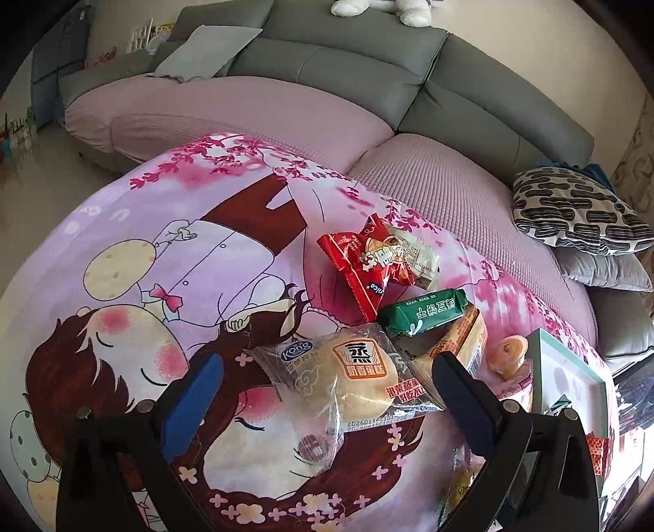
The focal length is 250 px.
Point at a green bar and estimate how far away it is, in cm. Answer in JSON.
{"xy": [425, 311], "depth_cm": 17.5}
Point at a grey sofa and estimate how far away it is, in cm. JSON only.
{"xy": [368, 69], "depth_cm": 64.8}
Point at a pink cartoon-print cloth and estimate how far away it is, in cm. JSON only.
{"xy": [171, 262], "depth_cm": 16.6}
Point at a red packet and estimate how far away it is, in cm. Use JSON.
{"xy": [368, 262], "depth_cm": 18.2}
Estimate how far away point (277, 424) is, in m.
0.139
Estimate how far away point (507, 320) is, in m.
0.250
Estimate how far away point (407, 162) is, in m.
0.444
